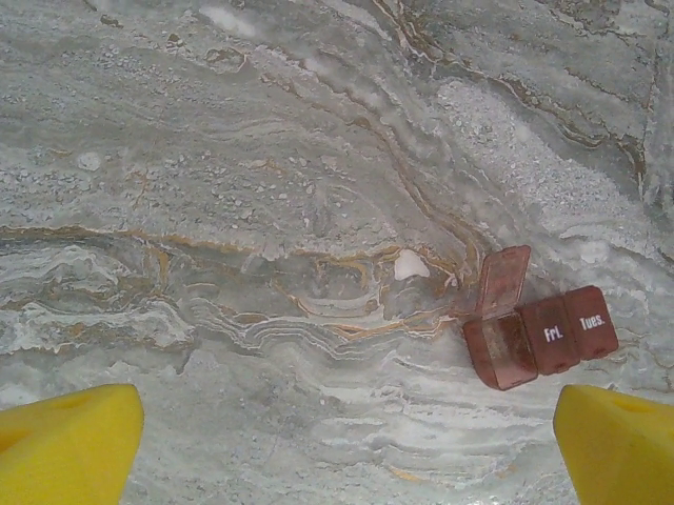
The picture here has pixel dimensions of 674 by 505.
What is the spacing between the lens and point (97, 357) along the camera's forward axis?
194 millimetres

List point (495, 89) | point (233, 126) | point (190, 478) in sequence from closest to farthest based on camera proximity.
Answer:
point (190, 478) < point (233, 126) < point (495, 89)

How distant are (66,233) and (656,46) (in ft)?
1.426

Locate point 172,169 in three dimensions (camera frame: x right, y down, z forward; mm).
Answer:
(-90, -44, 219)

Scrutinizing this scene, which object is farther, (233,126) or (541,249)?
(541,249)

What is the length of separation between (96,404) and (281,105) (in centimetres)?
20.0

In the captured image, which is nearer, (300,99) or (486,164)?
(300,99)

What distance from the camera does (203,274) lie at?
0.213m

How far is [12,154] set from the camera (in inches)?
7.96

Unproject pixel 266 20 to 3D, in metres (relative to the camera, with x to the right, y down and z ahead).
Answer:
(-0.046, -0.142, 0.249)

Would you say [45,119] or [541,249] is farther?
[541,249]

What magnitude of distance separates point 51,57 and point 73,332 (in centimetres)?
14.5

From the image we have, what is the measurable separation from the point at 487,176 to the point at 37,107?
0.257 metres

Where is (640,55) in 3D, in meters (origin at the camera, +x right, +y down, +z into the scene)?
(0.234, -0.155, 0.321)

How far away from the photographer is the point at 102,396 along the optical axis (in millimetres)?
80

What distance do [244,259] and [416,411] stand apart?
125 millimetres

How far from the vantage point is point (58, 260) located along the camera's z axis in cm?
19.8

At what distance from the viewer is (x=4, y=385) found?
0.602ft

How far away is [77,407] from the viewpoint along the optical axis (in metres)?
0.075

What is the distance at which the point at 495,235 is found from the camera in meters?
0.258

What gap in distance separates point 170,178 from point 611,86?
0.318 meters

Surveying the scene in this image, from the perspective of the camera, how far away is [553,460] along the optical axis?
23.8 cm

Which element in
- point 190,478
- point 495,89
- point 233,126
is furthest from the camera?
point 495,89
